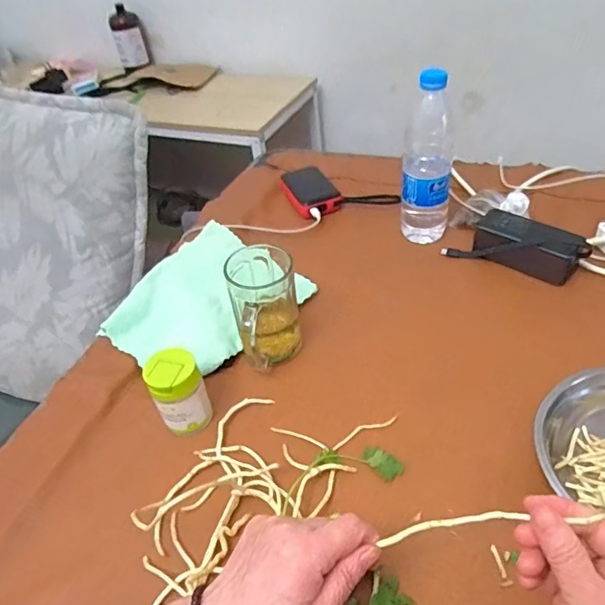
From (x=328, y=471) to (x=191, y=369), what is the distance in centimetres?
16.0

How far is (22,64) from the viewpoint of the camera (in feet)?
4.784

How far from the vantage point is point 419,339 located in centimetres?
62.8

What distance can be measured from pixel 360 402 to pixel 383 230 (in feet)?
0.982

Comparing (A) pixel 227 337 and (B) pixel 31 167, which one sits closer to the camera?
(A) pixel 227 337

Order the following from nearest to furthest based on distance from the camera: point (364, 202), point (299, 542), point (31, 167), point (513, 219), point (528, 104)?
point (299, 542) < point (513, 219) < point (364, 202) < point (31, 167) < point (528, 104)

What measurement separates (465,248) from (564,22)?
0.656m

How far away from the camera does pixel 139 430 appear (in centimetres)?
51.3

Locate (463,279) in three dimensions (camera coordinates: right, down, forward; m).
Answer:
(0.216, -0.031, 0.676)

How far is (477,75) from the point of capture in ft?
3.633

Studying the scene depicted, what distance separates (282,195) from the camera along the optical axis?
82.3cm

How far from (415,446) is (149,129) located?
2.470 feet

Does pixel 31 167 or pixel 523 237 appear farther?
pixel 31 167

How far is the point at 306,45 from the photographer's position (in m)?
1.242

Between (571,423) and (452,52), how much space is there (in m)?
0.907

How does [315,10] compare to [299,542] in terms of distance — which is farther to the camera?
[315,10]

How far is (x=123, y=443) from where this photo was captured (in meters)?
0.507

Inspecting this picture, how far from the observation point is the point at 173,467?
48.3 centimetres

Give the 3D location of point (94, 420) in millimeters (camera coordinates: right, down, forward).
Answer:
(-213, 122, 530)

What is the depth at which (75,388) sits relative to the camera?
559 mm

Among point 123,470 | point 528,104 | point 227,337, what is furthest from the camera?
point 528,104

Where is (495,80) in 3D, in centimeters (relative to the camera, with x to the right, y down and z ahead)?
(42.2, -48.3, 111.2)

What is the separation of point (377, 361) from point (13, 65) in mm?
1381
